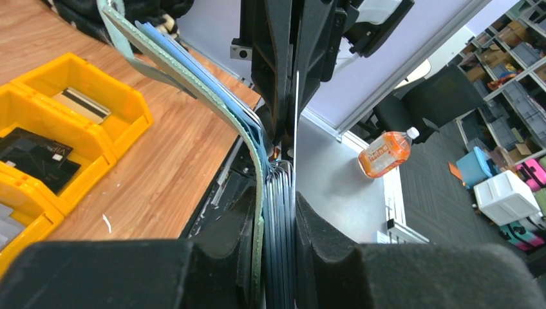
Question: Depth estimate for pixel 396,124, please. Round it.
Answer: 2.3 m

Question: From the camera's point of view, is pixel 266,182 more than 0.21 m away? Write 1 for yes and 0 for no.
Answer: 0

Question: distance from camera to pixel 328,172? Round it.
Answer: 0.8 m

Question: What margin of depth does pixel 429,147 have over pixel 369,178? Round it.
Answer: 2.6 m

